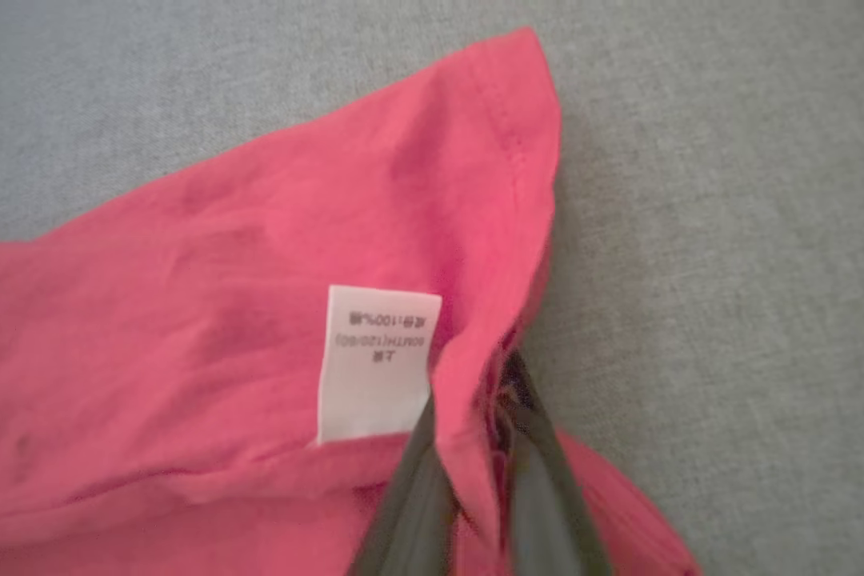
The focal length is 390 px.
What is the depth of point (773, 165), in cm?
10.9
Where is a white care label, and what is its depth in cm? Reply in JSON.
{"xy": [380, 322], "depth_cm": 8.6}
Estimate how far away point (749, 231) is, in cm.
10.5
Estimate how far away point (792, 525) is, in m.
0.09
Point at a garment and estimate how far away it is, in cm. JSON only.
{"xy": [124, 349], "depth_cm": 9.9}
